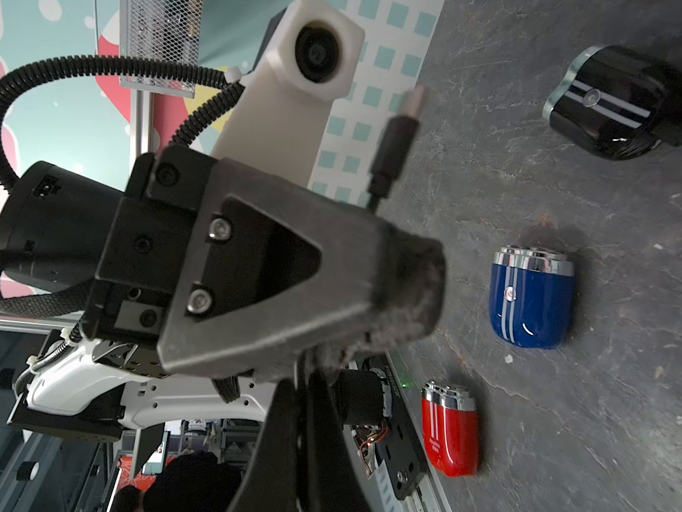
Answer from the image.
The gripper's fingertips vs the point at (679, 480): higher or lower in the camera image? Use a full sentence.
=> The gripper's fingertips are higher in the camera image.
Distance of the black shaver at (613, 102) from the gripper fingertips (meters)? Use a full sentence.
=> The black shaver at (613, 102) sits 0.248 metres from the gripper's fingertips.
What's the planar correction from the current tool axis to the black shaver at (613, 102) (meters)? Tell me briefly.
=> Go 0.191 metres to the right and 0.057 metres up.
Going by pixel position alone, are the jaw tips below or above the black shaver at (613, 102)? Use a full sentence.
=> The jaw tips appear below the black shaver at (613, 102) in the frame.
